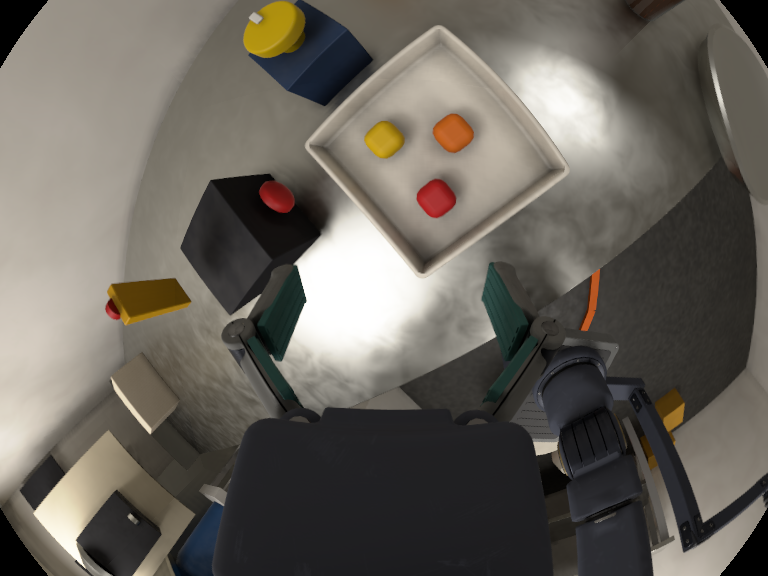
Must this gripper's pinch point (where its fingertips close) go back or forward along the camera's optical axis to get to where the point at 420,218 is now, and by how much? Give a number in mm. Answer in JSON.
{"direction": "forward", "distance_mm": 212}

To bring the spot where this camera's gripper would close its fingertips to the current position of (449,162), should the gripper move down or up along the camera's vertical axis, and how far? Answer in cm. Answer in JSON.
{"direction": "up", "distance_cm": 15.7}

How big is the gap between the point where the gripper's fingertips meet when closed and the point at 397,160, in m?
0.250

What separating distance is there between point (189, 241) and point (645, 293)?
2.014 metres

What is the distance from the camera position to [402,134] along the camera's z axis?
11.49 inches

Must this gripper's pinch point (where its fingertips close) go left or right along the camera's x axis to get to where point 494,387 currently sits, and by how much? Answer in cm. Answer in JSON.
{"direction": "right", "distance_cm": 2.9}

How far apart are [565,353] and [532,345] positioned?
1.085 ft

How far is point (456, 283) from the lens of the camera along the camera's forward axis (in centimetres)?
38.1

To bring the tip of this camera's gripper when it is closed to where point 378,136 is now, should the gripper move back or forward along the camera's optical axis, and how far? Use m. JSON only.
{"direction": "forward", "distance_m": 0.148}

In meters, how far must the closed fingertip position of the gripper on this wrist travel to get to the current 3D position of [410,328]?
0.305

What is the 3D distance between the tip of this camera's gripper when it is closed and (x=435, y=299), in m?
0.274

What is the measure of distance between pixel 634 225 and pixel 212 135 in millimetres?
736

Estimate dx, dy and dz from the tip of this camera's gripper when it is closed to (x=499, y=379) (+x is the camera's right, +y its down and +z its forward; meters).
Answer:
(0.031, 0.032, -0.062)

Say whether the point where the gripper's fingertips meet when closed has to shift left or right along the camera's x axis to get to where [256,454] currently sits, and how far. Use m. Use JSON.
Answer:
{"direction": "left", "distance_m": 0.033}

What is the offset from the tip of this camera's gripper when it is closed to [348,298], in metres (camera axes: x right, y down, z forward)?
(-0.063, 0.021, 0.301)

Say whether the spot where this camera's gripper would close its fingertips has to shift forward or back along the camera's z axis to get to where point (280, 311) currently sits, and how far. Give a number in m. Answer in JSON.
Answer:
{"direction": "back", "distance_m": 0.026}

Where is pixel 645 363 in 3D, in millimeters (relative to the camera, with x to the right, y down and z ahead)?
(1886, 545, 1203)

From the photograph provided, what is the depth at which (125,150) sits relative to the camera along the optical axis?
37.1 cm

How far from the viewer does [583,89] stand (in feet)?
0.710

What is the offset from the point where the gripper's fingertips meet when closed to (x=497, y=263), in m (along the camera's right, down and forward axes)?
(0.051, -0.008, -0.014)
